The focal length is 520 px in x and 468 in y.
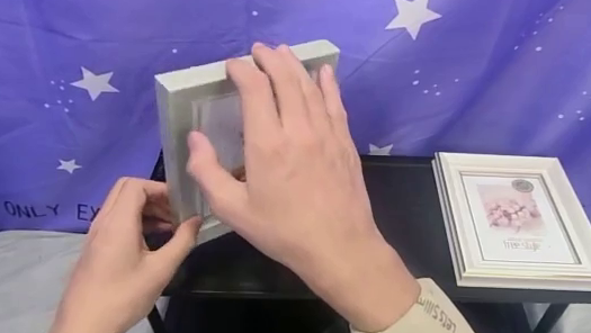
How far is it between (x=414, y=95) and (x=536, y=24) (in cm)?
16.0

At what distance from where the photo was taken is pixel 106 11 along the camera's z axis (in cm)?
54.2

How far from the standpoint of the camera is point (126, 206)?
0.417 meters

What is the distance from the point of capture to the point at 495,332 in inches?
24.54

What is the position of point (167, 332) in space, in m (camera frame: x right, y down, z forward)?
(-0.157, 0.228, 0.650)

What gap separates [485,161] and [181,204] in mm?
355

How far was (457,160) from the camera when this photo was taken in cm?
59.8

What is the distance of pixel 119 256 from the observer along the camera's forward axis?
39.8cm

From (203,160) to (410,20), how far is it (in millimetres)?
274

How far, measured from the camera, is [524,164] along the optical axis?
23.46 inches

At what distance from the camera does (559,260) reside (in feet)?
1.587

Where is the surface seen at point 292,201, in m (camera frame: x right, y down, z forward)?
(-0.002, 0.024, 0.327)

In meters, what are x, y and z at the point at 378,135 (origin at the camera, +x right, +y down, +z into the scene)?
(0.100, -0.041, 0.628)

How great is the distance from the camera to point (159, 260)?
0.421 metres

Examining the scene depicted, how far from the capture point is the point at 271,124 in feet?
1.085
